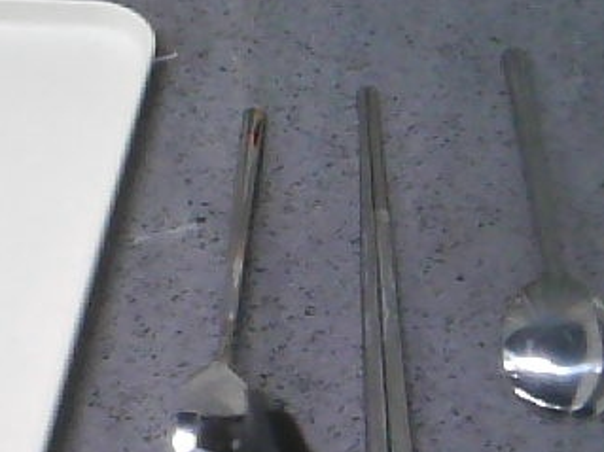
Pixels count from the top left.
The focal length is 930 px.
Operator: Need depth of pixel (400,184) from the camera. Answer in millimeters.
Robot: Approximately 362 millimeters.
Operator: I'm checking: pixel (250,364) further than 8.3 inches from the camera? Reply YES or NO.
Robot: YES
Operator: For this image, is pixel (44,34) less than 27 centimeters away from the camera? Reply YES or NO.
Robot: NO
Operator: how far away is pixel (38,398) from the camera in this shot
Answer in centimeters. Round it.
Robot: 29 centimeters from the camera.
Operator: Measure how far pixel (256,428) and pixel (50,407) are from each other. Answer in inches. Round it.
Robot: I'd say 8 inches.
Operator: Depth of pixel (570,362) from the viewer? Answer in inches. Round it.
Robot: The camera is 12 inches from pixel (570,362).
